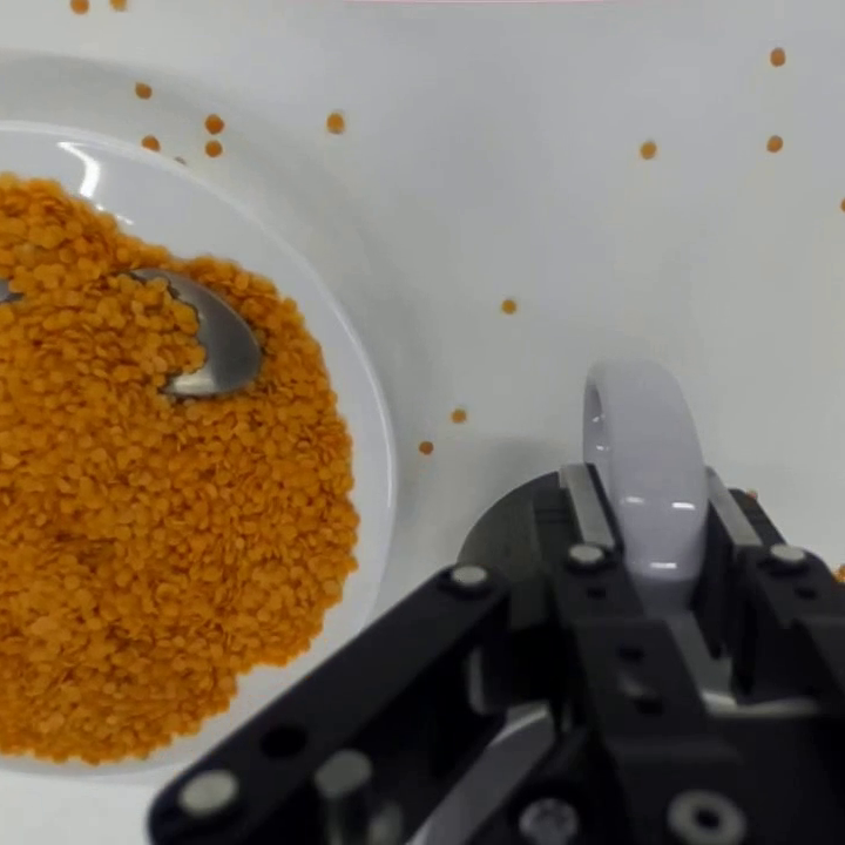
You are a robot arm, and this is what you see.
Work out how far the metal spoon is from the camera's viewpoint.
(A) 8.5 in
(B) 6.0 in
(A)
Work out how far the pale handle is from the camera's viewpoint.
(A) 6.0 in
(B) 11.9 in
(A)
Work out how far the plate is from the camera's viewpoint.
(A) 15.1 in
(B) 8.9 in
(B)
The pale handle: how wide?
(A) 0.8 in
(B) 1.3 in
(A)
